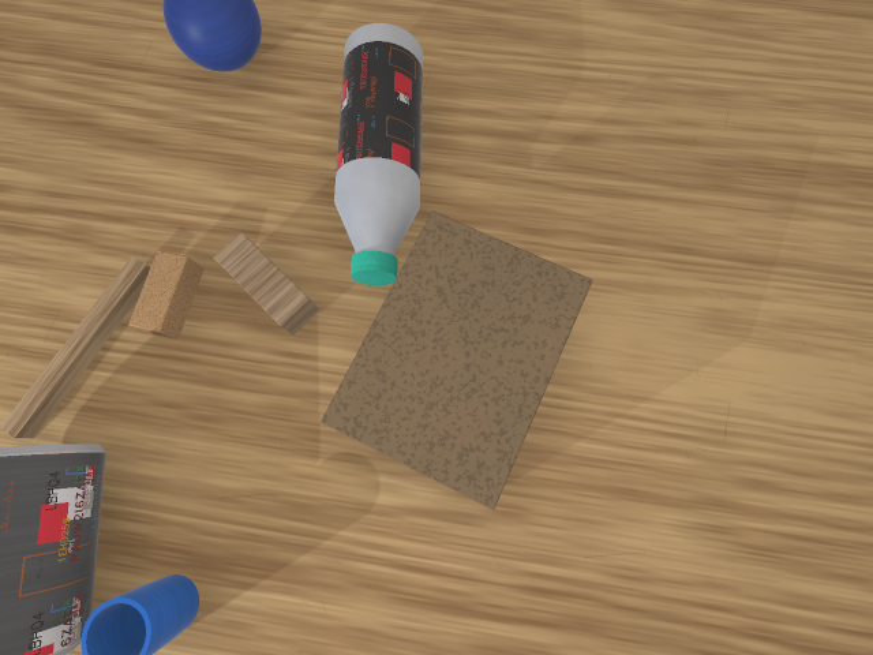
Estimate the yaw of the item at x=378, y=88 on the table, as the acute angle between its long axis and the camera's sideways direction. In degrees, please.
89 degrees.
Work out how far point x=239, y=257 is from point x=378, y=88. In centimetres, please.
14.4cm.
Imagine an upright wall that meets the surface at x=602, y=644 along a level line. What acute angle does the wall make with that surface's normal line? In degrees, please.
0 degrees.
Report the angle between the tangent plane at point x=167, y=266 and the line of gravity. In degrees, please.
90 degrees.
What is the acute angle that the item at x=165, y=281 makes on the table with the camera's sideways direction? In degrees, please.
77 degrees.
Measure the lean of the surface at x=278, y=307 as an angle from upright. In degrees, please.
90 degrees.
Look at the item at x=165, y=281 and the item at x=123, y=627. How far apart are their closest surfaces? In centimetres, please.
15.0cm.
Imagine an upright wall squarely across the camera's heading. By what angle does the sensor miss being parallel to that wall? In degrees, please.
76 degrees.
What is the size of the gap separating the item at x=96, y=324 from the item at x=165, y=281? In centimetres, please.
1.0cm.
